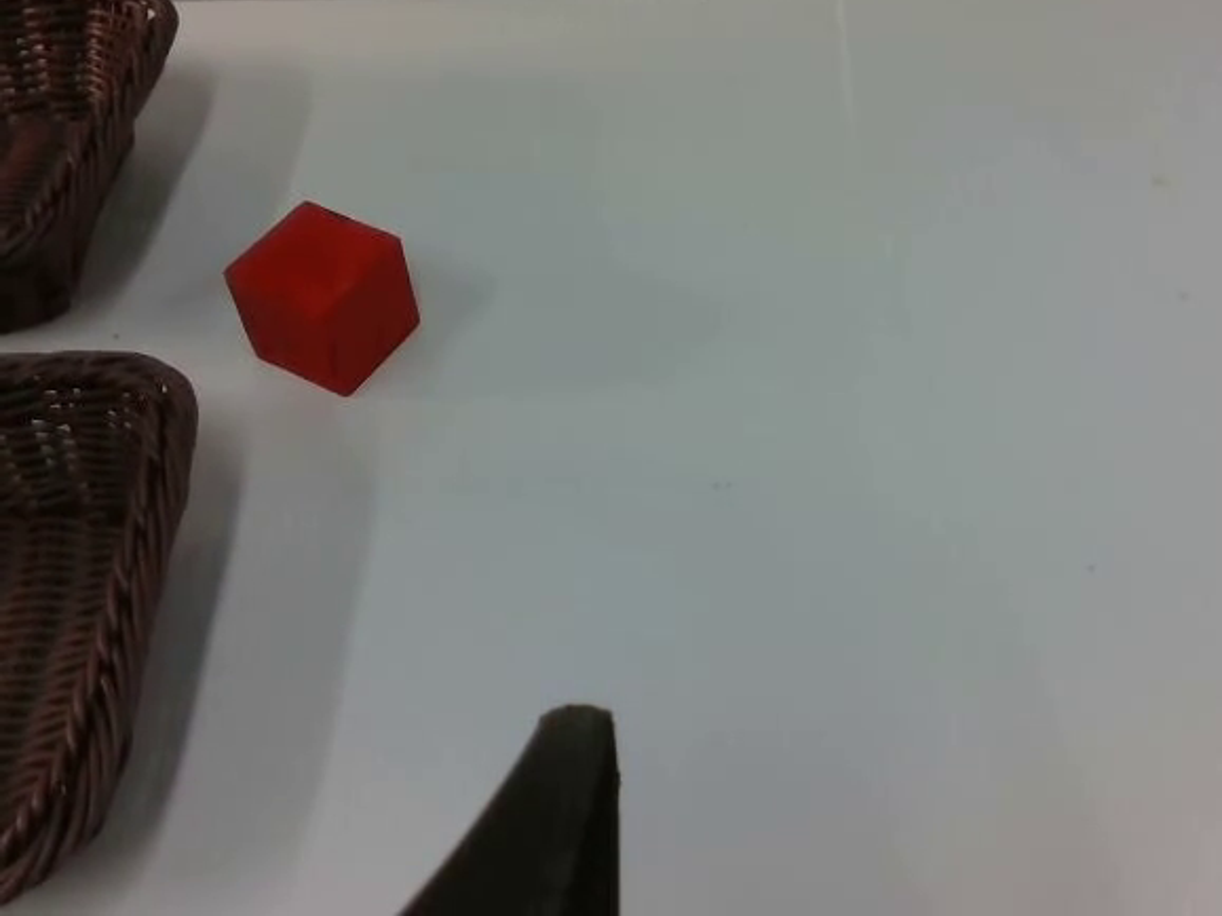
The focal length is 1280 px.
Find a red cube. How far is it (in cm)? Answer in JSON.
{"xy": [323, 296], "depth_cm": 49.5}
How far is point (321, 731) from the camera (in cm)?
42.8
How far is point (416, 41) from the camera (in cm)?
68.8
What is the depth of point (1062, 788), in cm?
40.7
